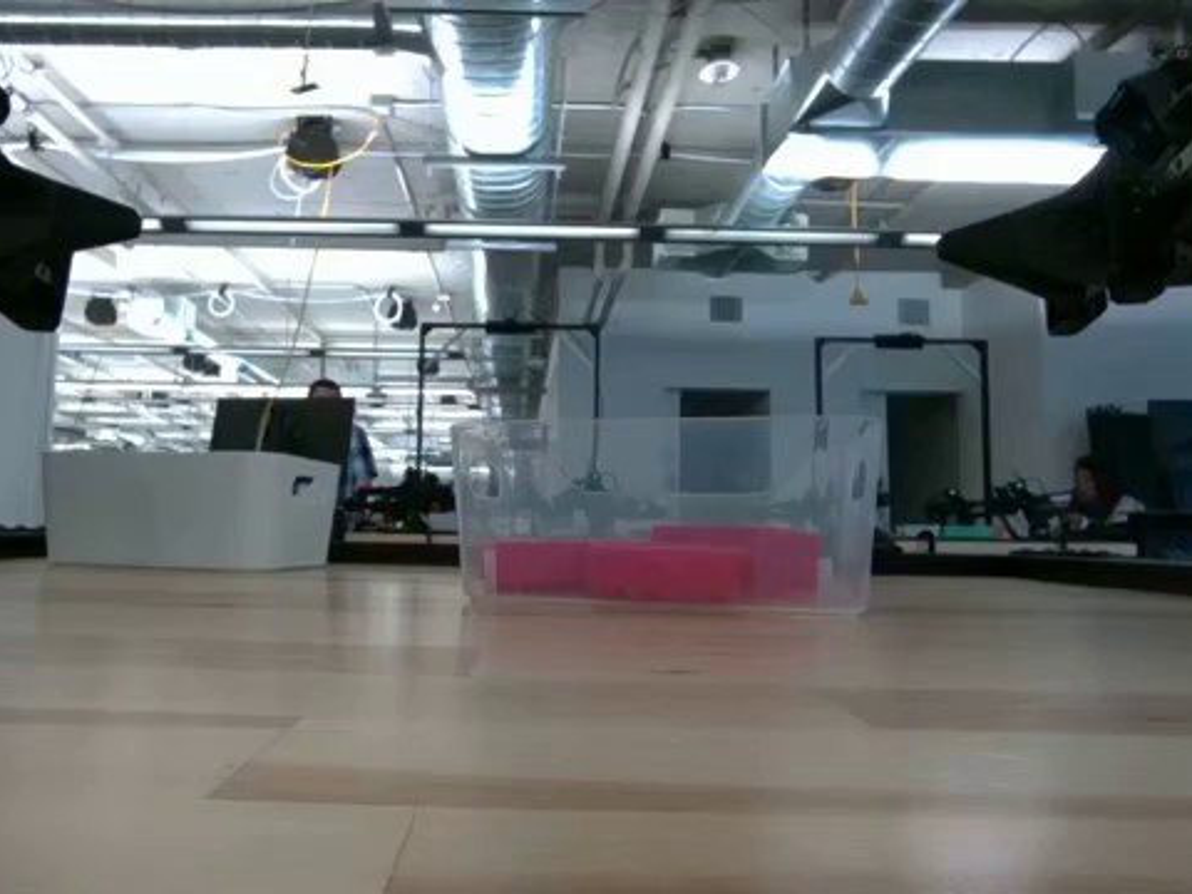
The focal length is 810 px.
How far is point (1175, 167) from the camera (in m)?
0.348
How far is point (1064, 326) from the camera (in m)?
0.466
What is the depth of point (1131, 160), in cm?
42.7
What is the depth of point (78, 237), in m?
0.390
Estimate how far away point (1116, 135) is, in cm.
43.1
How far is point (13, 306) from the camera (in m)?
0.443
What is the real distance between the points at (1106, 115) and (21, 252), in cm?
56.0
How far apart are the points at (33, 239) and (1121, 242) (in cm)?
50.5
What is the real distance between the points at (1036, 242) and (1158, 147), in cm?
7.6
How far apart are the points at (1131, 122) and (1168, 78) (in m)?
0.030
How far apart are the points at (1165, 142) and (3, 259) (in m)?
0.572
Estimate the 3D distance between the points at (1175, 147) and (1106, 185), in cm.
3.7
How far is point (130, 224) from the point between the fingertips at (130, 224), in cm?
0.2
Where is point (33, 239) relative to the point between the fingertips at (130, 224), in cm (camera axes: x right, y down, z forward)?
-3.6, 1.2, -2.0
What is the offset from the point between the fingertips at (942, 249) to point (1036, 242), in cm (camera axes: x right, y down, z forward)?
3.1, 0.3, -2.9
